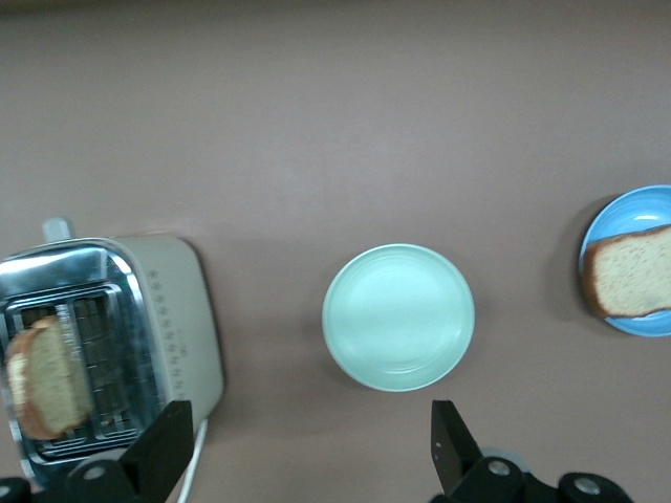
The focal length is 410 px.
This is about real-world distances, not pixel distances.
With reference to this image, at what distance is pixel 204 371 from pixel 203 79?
0.382 metres

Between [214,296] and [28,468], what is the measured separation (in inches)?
10.29

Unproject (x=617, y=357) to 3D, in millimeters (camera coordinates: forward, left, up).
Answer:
(554, -383, -140)

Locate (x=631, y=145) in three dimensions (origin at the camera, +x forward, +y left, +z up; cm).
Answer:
(53.5, -38.9, 14.8)

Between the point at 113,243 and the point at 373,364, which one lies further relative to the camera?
the point at 373,364

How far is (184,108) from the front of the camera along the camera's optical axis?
0.545 metres

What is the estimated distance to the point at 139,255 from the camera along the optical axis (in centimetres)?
40.7

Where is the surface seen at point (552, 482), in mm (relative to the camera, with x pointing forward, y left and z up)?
(565, -299, -318)

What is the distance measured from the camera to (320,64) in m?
0.537

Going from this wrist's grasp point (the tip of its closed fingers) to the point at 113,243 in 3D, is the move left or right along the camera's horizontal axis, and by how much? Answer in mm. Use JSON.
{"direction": "left", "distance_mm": 207}

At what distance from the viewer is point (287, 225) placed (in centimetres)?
55.3

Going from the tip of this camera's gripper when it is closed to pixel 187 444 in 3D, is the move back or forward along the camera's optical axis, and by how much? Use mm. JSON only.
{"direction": "back", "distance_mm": 18}

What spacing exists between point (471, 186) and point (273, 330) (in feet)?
1.096

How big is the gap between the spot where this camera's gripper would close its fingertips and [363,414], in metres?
0.439

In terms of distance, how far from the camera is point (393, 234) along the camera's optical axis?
551 millimetres

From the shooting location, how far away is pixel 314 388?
569mm

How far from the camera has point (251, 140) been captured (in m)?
0.546

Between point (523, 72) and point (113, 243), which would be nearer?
point (113, 243)

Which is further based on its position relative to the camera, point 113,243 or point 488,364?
point 488,364

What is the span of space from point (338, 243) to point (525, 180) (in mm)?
265

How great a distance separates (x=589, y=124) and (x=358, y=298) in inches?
15.16

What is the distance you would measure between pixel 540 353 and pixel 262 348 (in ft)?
1.261

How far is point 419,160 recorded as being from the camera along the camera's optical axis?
54.3cm

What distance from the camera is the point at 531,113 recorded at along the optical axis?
0.535m

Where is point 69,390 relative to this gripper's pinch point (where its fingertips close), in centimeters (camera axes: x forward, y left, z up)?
(21.3, 24.2, -6.4)
